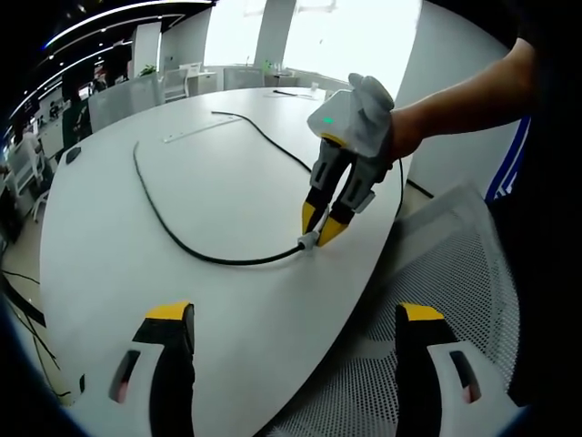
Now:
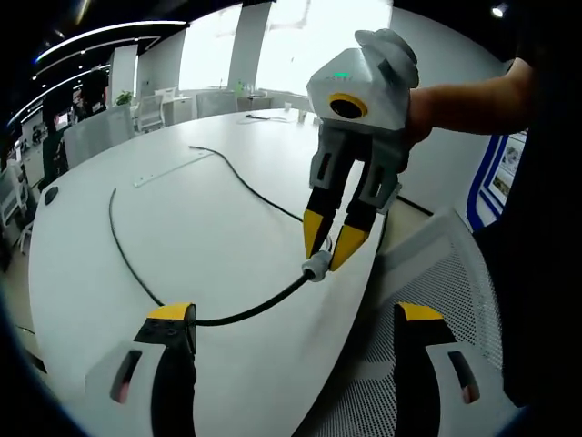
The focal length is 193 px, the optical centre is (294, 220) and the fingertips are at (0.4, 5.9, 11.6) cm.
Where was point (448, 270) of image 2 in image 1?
[465, 242]
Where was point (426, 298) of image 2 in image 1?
[442, 269]
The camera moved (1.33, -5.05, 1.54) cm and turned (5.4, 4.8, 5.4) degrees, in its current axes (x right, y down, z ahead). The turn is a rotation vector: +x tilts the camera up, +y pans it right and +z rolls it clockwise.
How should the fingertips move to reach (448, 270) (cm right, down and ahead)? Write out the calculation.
In image 1: (465, 242)
Lens distortion: too large to triangulate
Depth ≈ 20.4 cm
Right of the camera ≈ 22.2 cm
Down from the camera ≈ 7.2 cm
From the fingertips = (right, down, depth) - fingertips = (22.2, 7.2, 20.4) - (0.4, 5.9, 11.6) = (21.8, 1.3, 8.8) cm
Between the fingers? no
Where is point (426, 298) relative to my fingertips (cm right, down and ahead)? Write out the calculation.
In image 1: (442, 269)
Lens distortion: too large to triangulate
Depth ≈ 21.5 cm
Right of the camera ≈ 19.1 cm
Down from the camera ≈ 11.2 cm
From the fingertips = (right, down, depth) - fingertips = (19.1, 11.2, 21.5) - (0.4, 5.9, 11.6) = (18.7, 5.3, 9.9) cm
Between the fingers? no
